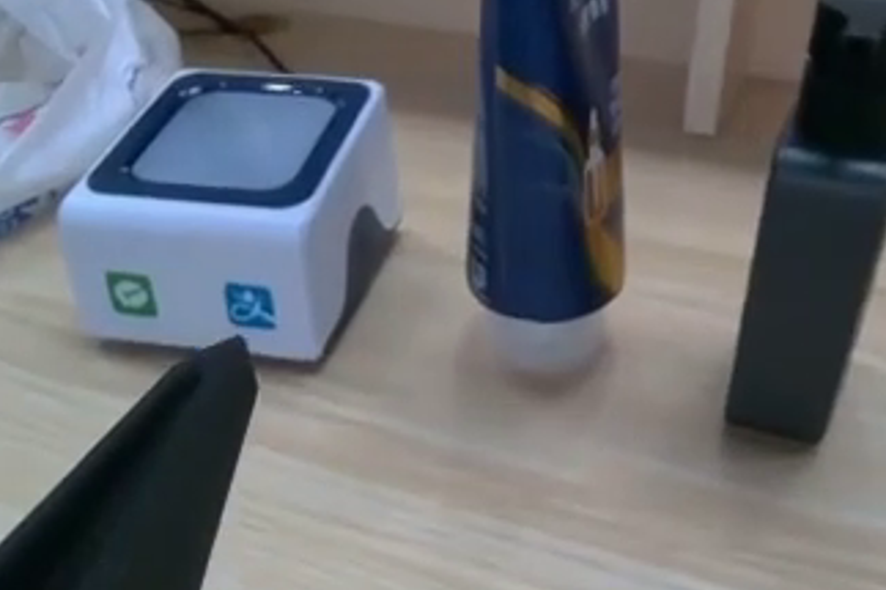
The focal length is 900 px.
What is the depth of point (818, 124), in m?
0.243
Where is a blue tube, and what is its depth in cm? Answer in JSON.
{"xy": [549, 166], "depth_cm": 27.3}
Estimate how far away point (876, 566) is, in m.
0.272
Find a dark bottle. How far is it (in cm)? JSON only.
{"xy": [840, 155], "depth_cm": 24.1}
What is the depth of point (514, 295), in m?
0.306
